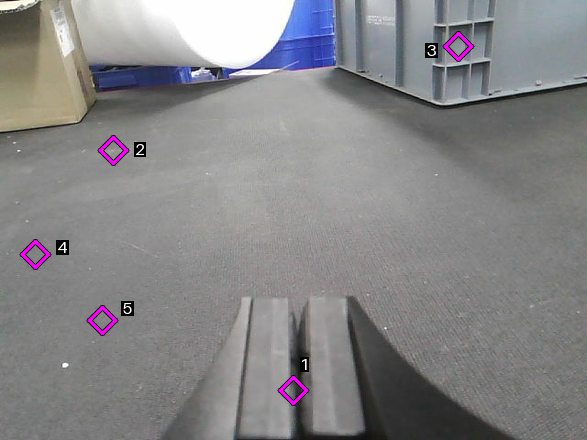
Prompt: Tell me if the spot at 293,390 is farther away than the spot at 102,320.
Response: No

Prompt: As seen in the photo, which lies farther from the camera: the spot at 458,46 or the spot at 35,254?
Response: spot at 458,46

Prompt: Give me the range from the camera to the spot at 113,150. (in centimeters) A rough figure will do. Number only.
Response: 76

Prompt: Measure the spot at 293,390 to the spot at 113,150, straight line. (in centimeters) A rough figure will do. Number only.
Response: 75

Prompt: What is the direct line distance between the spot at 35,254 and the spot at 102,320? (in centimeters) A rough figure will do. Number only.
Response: 16

